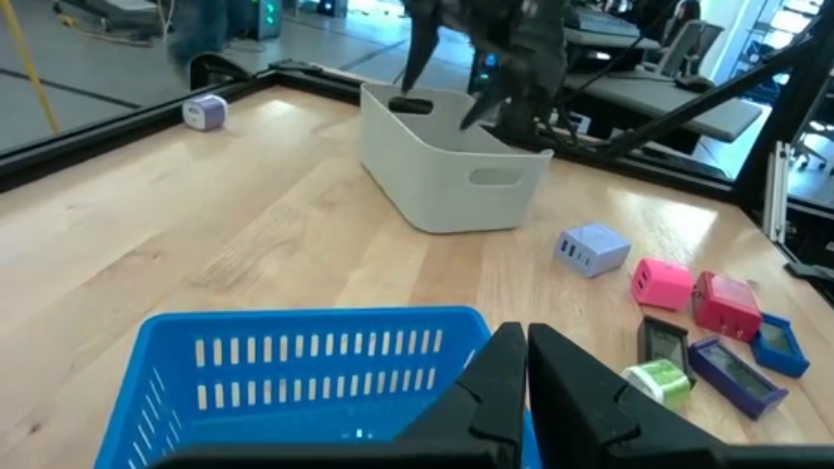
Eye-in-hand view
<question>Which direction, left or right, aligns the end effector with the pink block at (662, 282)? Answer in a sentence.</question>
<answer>To bring the tool in line with the pink block at (662, 282), nudge it right.</answer>
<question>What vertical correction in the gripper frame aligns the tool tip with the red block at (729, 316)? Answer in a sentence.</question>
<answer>The gripper's vertical error to the red block at (729, 316), expressed in its own frame, is 13.0 cm down.</answer>
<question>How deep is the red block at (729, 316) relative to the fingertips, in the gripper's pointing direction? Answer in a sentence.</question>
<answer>The gripper's remaining advance to be level with the red block at (729, 316) is 26.4 cm.</answer>
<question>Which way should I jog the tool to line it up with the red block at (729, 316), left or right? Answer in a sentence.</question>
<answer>The red block at (729, 316) lies to the gripper's right.</answer>
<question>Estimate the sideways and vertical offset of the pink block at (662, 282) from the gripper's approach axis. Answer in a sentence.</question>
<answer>Aligning the claw with the pink block at (662, 282) in the gripper's frame takes 14.3 cm right and 10.5 cm down.</answer>
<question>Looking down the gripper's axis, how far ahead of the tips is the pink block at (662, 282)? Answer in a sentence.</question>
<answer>The gripper's remaining advance to be level with the pink block at (662, 282) is 27.9 cm.</answer>
